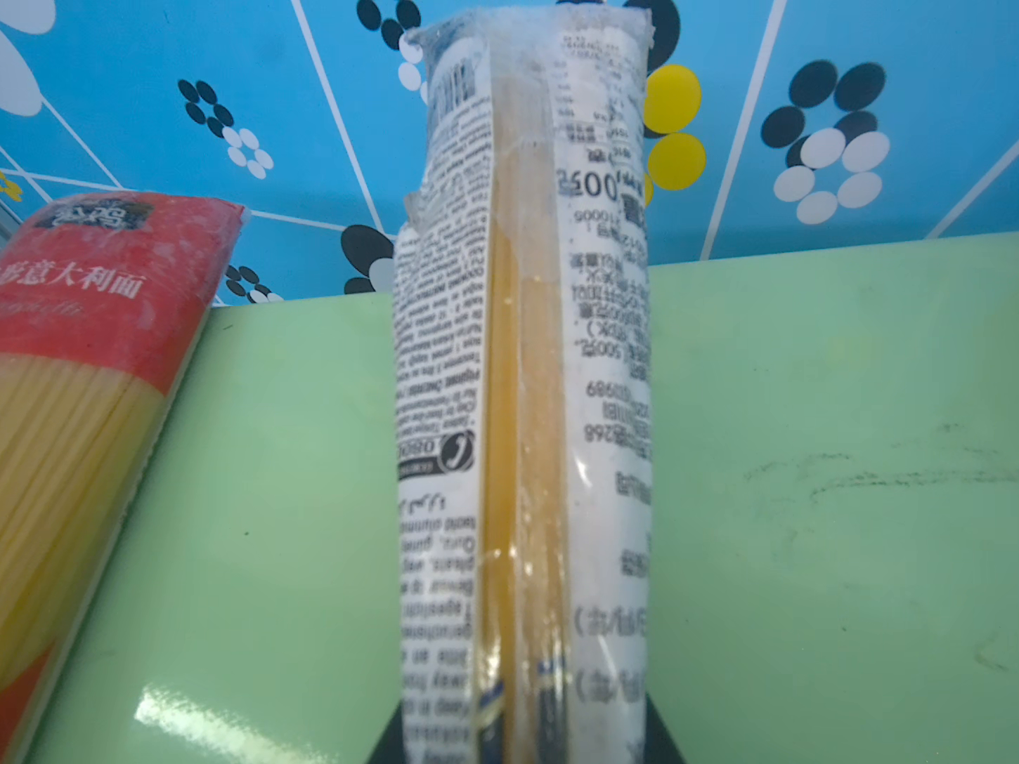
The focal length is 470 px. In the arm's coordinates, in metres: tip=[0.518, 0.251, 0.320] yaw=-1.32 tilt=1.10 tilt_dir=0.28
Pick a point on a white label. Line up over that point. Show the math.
White label: at (597, 71)
Going straight down, the gripper lands at: (506, 681)
Error right in the picture: about 0.022 m
Error up in the picture: about 0.101 m
Picture right, in the arm's axes = (cos(yaw), sin(yaw)) = (cos(-1.32), sin(-1.32)) = (0.248, -0.969)
Picture up, in the arm's axes = (-sin(yaw), cos(yaw)) = (0.969, 0.248)
Move = error right * picture right + error up * picture up = 0.022 * (0.248, -0.969) + 0.101 * (0.969, 0.248) = (0.103, 0.004) m
Goal = tip + move = (0.518, 0.251) + (0.103, 0.004) = (0.621, 0.255) m
Length of the move = sqrt(0.103^2 + 0.004^2) = 0.103 m
Lined up before the move (within 0.02 m)? 0.103 >= 0.02, so no
